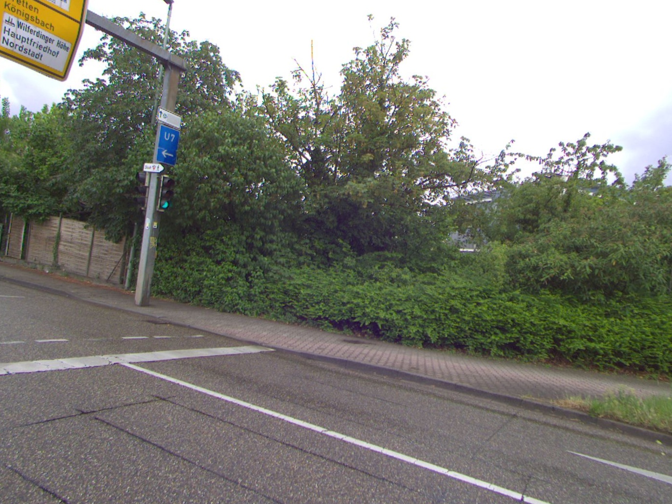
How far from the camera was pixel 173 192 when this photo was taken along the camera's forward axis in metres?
12.4

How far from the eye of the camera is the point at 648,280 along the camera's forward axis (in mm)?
10956

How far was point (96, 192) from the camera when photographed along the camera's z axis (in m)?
13.2

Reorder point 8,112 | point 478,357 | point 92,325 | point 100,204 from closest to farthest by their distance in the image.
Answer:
1. point 92,325
2. point 478,357
3. point 100,204
4. point 8,112

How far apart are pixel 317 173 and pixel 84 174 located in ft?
23.8

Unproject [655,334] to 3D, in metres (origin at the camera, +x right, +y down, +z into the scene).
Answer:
(7.62, 1.90, 11.17)

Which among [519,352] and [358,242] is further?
[358,242]

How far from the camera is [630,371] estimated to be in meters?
11.4

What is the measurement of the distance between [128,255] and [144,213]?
5.18 m

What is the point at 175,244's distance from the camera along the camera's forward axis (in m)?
13.8

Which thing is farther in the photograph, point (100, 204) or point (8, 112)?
point (8, 112)

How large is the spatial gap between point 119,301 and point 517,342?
34.1ft

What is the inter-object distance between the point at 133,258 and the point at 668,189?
645 inches

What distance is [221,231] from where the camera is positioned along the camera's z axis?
13.0 meters

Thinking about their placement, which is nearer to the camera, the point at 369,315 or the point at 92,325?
the point at 92,325

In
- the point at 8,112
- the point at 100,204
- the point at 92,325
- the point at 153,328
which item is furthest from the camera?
the point at 8,112

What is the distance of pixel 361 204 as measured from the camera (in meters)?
14.0

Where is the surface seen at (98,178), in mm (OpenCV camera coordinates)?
(-6489, -1908, 13402)

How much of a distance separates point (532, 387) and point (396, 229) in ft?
29.6

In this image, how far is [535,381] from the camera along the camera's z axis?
8.74m

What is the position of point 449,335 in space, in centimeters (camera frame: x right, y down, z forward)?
(280, 198, 1172)

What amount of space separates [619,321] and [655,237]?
7.31 feet

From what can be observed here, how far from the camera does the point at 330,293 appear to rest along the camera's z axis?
12.3 m
